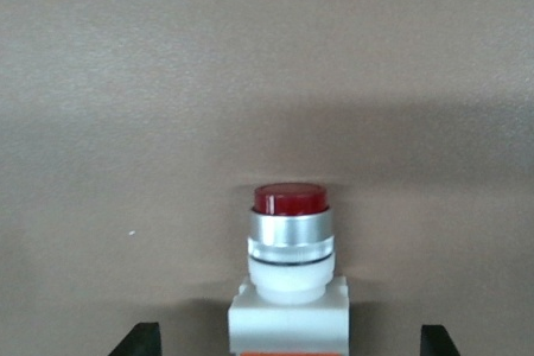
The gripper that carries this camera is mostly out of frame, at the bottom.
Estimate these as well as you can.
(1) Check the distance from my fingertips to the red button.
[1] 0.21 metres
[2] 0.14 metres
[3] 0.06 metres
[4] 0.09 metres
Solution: [3]
